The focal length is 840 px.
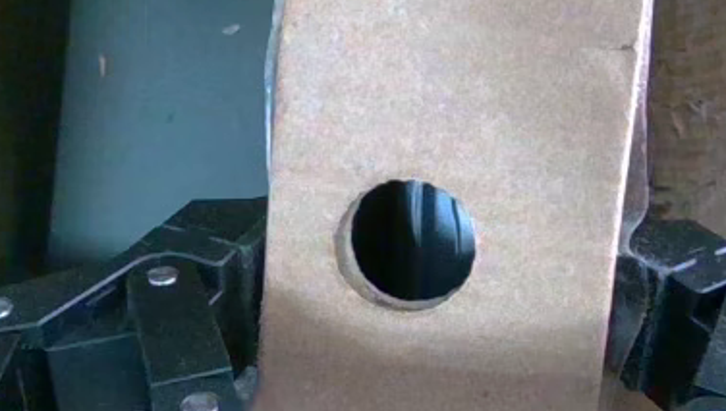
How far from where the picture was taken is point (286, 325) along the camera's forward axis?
0.13m

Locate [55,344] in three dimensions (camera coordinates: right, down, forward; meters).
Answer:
(-0.039, 0.017, 0.107)

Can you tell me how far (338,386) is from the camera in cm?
12.8

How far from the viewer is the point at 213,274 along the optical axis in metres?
0.12

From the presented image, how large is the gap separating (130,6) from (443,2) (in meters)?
0.30

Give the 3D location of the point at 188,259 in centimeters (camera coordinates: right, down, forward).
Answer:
(-2.5, 0.8, 12.0)

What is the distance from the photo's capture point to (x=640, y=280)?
0.12 m

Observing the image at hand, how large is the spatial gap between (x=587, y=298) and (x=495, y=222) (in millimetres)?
17

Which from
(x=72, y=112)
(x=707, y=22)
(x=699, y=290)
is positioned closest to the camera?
(x=699, y=290)

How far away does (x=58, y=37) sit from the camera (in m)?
0.41

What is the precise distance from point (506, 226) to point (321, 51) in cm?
3.7

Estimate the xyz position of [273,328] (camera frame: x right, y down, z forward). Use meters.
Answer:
(-0.013, 0.018, 0.127)

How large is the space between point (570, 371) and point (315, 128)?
0.05 m

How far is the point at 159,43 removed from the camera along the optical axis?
1.268 feet

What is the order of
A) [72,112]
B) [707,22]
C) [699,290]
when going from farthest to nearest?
[72,112] → [707,22] → [699,290]

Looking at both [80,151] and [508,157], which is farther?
[80,151]

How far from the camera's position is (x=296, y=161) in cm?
12.2

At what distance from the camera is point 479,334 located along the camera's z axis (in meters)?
0.12

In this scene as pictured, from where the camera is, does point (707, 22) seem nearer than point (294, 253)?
No

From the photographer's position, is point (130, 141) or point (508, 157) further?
point (130, 141)

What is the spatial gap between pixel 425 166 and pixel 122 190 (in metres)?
0.30

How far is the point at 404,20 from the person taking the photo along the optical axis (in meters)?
0.12

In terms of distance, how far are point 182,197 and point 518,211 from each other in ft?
0.97
